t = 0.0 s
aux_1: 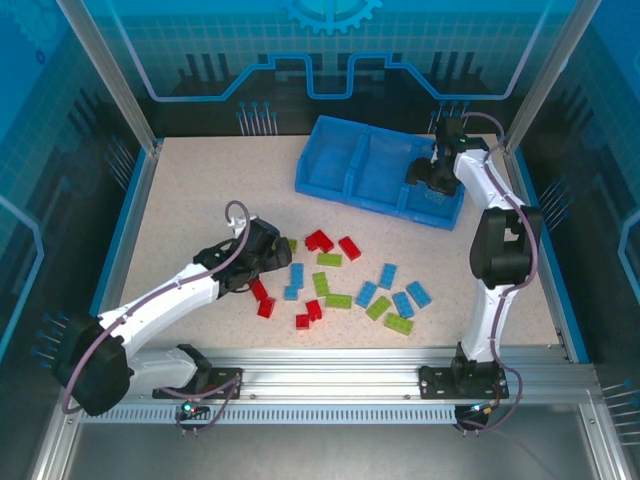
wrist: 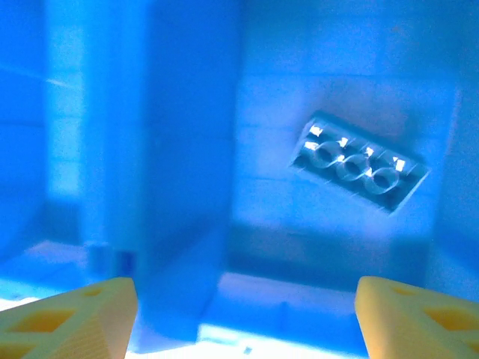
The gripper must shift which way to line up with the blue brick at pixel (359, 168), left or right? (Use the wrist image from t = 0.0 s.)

Right

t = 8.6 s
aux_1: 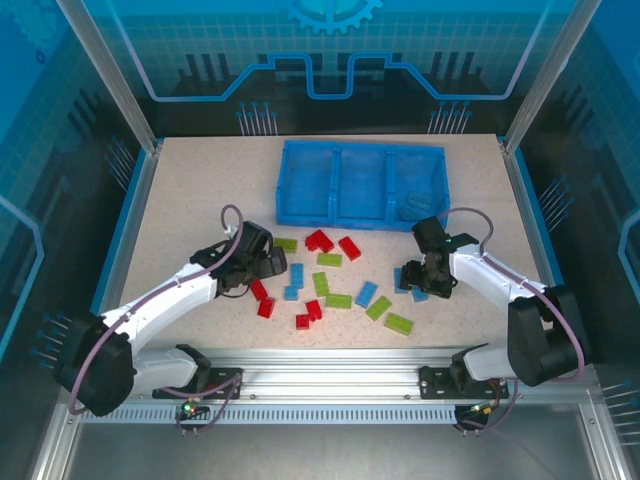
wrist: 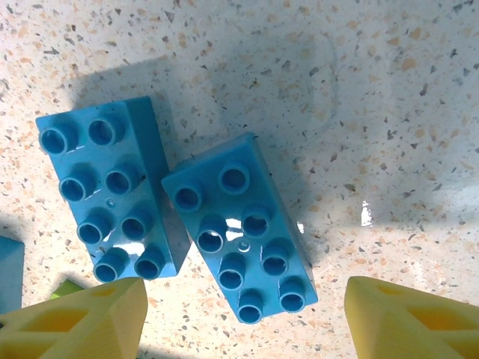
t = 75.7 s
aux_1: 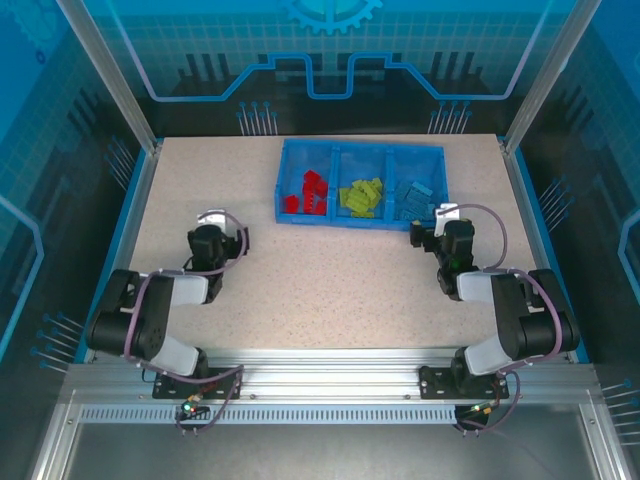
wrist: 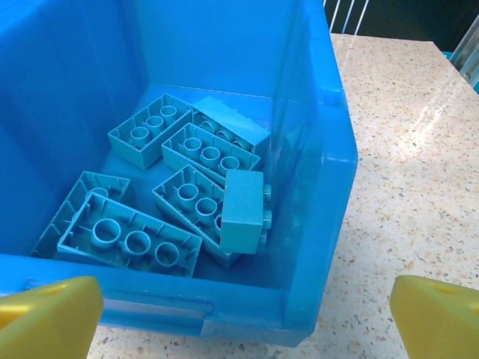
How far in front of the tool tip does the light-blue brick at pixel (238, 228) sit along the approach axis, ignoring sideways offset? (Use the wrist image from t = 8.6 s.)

About 1.3 centimetres

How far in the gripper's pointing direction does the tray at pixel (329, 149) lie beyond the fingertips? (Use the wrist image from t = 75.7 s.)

About 1.6 centimetres

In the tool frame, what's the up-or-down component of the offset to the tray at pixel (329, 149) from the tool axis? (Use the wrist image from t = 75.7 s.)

Up: 4.2 centimetres

